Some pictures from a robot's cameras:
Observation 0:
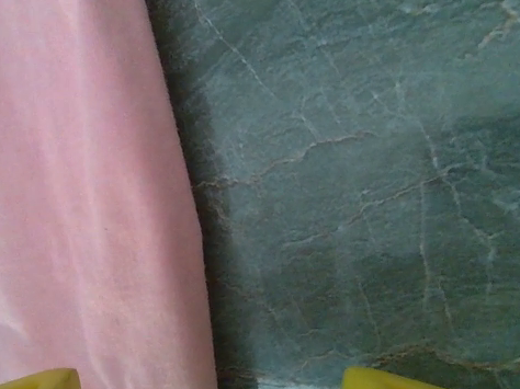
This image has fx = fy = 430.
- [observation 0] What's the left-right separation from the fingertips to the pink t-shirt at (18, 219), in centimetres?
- The lateral offset of the pink t-shirt at (18, 219) from the gripper fingertips is 7 cm left.
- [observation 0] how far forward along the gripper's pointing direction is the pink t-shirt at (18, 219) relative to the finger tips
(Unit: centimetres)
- Along where the gripper points, the separation between its tips and the pink t-shirt at (18, 219) is 7 cm.
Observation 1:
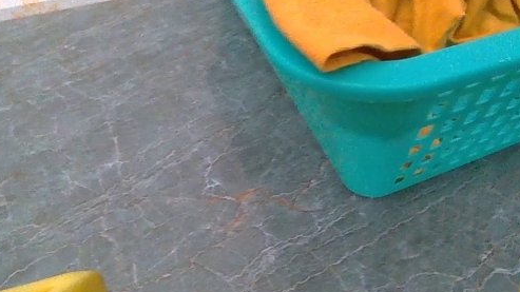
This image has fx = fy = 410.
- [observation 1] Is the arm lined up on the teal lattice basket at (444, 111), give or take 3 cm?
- No.
